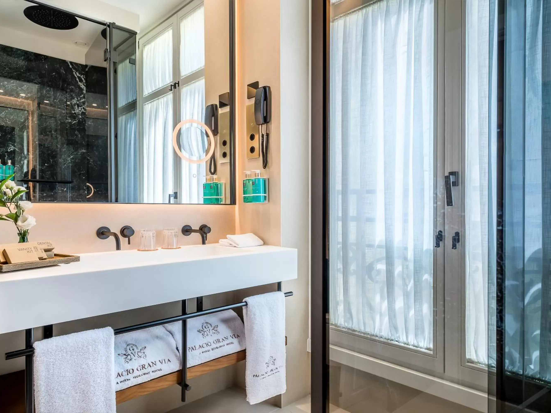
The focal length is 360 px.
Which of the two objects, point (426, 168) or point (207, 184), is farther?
point (207, 184)

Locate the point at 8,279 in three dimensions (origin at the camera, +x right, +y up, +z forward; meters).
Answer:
(-0.76, -0.21, 1.01)

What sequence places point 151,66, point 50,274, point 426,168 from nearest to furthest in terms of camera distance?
1. point 50,274
2. point 426,168
3. point 151,66

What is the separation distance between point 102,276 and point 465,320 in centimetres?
127

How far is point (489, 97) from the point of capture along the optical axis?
3.89 ft

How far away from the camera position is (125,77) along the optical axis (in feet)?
5.63

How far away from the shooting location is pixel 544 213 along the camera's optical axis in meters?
1.08

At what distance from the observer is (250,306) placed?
5.15 feet

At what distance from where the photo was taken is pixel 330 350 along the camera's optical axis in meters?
1.78

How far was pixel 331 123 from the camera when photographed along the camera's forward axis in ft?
5.96

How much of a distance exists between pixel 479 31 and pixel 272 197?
44.9 inches

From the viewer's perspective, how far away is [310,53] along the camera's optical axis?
2039 mm

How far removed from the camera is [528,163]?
1.10 metres

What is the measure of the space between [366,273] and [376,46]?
101 centimetres

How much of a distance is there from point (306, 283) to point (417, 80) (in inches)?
46.4

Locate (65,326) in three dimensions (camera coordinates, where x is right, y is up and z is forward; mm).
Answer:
(-893, -511, 1511)

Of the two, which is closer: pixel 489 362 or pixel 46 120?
pixel 489 362

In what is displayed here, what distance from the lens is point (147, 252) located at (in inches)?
66.1

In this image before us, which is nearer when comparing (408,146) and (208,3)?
(408,146)

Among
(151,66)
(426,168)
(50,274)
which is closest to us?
(50,274)

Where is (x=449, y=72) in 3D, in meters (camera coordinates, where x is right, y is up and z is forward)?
(0.64, 0.49, 1.32)

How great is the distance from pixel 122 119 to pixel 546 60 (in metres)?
1.65

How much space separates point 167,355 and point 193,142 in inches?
43.0
